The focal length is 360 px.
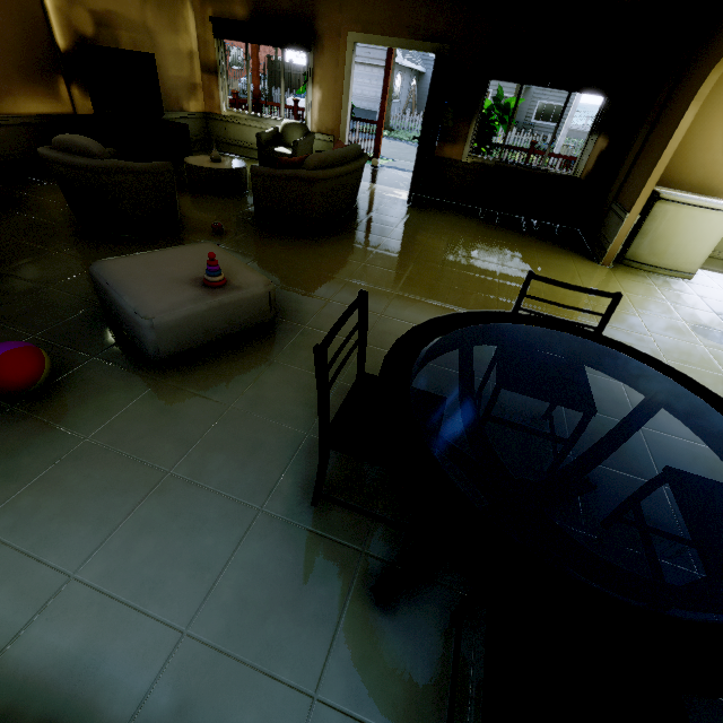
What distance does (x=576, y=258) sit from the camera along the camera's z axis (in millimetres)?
5211

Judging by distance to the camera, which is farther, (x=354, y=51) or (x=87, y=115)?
(x=354, y=51)

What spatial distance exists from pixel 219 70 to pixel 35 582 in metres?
8.75

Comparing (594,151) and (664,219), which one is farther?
(594,151)

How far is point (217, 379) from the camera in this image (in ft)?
7.57

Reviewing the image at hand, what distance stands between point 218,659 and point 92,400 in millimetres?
1534

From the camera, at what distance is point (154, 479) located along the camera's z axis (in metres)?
1.71

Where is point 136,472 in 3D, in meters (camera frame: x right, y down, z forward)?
(-1.08, 0.53, 1.73)

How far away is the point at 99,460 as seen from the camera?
1758mm

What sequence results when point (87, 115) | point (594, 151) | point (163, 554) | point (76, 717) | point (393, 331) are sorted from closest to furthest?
point (76, 717) → point (163, 554) → point (393, 331) → point (87, 115) → point (594, 151)

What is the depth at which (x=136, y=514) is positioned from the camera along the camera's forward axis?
1.58m

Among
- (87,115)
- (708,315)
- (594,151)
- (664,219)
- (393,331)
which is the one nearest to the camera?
(393,331)

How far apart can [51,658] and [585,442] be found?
2704mm

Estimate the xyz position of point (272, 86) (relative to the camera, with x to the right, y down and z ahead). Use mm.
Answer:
(-5910, -18334, 24094)

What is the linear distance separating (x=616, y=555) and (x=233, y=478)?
73.5 inches

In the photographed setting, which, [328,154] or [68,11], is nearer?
[328,154]

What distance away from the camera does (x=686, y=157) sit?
4.95 metres

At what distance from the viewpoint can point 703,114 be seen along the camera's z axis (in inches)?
184

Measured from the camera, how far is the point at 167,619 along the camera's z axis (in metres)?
1.30

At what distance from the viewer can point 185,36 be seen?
662 centimetres

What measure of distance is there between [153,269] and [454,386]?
2274mm

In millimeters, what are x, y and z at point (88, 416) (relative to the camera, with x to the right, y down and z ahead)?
(-1474, 296, 1953)

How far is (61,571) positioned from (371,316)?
8.11ft
